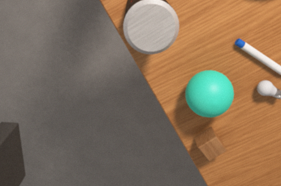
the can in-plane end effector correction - Left 8 mm, then up 11 mm
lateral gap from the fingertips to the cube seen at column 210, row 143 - Right 85 mm
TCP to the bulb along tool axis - 314 mm
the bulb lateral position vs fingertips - Right 166 mm
